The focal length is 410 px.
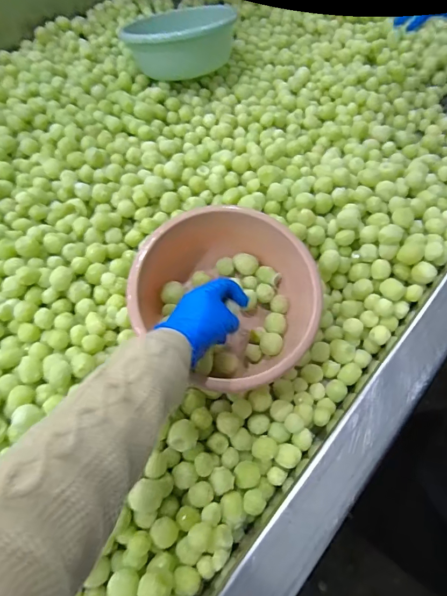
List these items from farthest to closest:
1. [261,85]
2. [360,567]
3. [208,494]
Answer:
[360,567]
[261,85]
[208,494]

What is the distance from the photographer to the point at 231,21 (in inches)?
31.76

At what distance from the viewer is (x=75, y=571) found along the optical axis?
25.7cm

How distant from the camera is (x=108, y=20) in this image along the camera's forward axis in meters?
0.956

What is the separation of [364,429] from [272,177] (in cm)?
42.5

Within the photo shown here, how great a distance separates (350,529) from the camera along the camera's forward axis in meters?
1.085

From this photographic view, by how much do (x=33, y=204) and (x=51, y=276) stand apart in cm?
15.4

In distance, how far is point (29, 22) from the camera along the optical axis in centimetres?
95.3

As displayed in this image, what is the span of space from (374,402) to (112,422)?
0.267 meters

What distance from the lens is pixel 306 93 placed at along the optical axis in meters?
0.853

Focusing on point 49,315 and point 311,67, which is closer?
point 49,315

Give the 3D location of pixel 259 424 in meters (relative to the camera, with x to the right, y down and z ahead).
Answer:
(0.046, 0.161, 0.519)

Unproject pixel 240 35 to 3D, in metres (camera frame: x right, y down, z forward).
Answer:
(0.039, -0.607, 0.946)

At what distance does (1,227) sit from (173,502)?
0.470 metres

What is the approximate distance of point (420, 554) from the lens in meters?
0.642

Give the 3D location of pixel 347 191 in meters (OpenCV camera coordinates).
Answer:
(0.196, -0.168, 0.646)

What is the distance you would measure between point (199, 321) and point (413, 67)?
77.6 cm

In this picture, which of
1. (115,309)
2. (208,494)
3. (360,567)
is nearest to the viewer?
(208,494)

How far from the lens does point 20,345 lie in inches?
22.39

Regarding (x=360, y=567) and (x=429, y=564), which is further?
(x=360, y=567)

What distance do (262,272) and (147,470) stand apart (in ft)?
0.989

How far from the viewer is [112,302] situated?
57.9cm

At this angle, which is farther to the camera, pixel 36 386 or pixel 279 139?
pixel 279 139
